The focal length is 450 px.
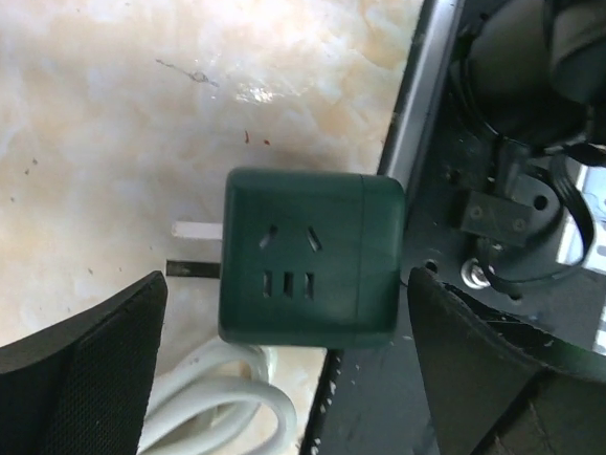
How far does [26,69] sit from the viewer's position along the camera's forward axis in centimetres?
18.0

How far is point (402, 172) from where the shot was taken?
19.7 centimetres

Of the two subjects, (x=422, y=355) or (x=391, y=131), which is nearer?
(x=422, y=355)

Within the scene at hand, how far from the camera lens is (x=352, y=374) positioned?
0.201 metres

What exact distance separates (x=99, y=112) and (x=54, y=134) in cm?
2.0

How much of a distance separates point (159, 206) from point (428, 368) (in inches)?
4.85

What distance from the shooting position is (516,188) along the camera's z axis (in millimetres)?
195

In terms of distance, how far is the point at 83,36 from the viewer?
182mm

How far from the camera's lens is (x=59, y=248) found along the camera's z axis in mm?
185

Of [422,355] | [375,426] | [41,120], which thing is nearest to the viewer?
[422,355]

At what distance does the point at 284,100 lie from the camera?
7.62 inches

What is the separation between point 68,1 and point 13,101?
47mm

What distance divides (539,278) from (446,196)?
0.056 metres

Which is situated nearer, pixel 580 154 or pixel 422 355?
pixel 422 355

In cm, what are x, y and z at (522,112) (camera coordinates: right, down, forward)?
(7.9, -4.1, 16.4)

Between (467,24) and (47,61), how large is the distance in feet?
0.578

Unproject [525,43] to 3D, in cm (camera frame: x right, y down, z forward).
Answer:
(7.3, -6.0, 14.8)

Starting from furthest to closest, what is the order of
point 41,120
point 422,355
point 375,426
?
point 375,426, point 41,120, point 422,355

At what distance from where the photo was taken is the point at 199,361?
174 mm

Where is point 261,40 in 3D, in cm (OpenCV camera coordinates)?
(-1.8, -8.0, 19.1)

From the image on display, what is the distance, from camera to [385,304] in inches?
5.60

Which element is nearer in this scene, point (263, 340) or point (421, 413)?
point (263, 340)

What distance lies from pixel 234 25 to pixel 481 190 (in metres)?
0.127
